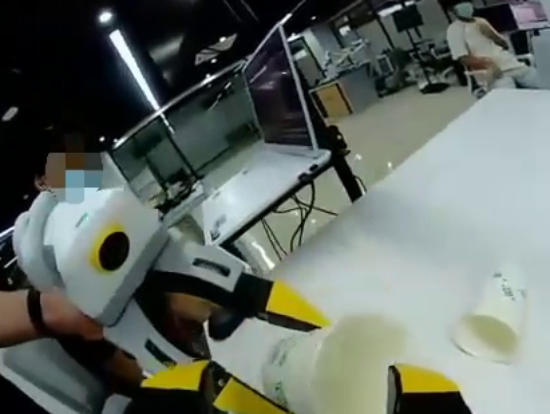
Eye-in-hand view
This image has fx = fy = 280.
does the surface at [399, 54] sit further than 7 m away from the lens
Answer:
No
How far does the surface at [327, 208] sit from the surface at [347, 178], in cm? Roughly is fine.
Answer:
About 153 cm
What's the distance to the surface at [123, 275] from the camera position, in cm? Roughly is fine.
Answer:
About 14 cm
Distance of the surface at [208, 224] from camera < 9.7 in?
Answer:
No
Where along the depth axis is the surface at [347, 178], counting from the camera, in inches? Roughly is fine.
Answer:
About 26 in
